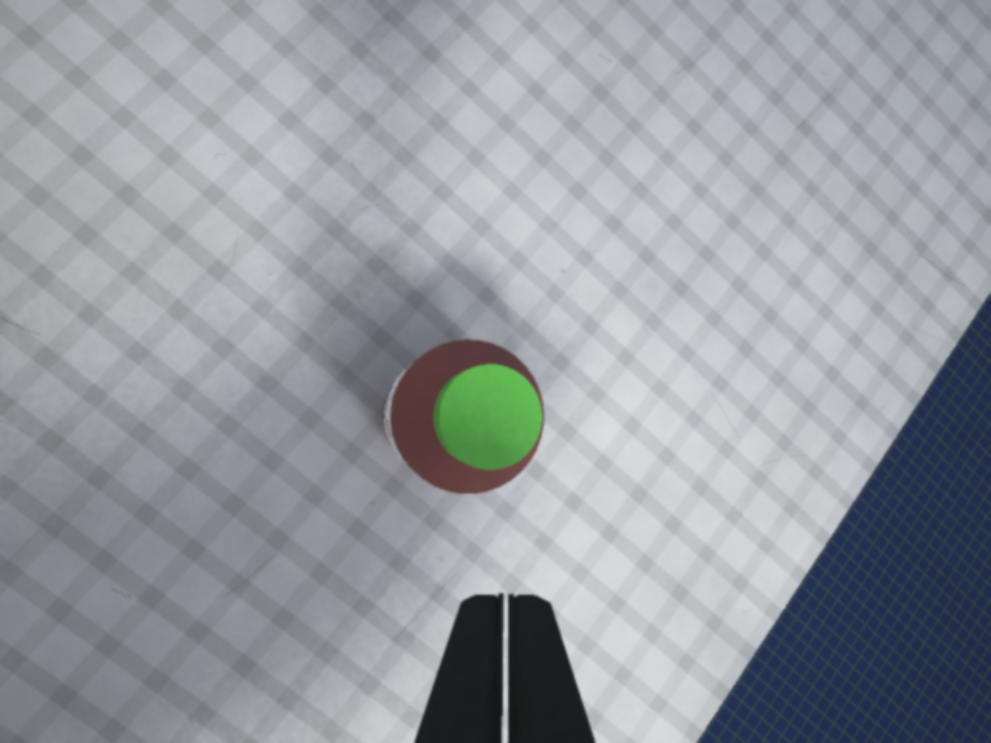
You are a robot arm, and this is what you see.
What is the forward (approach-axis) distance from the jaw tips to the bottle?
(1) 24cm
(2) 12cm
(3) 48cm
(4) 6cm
(4)
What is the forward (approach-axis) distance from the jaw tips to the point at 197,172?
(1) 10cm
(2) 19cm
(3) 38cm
(2)
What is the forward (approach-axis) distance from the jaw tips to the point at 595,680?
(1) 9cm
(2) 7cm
(1)
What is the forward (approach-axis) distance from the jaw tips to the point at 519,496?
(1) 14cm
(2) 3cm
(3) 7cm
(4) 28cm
(1)
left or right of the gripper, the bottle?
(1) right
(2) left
(2)
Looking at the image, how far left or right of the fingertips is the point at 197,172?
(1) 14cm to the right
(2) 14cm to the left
(2)
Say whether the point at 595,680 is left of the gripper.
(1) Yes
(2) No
(2)
